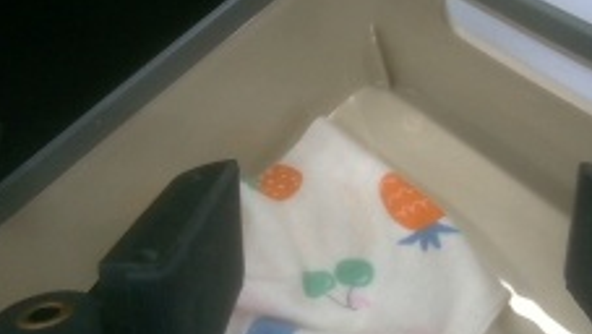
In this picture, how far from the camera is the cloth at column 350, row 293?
226 mm
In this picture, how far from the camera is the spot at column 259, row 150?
280 mm
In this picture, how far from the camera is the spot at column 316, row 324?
217 mm
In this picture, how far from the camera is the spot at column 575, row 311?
205 mm
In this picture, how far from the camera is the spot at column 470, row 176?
248 mm
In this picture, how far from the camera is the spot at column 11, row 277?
238 mm
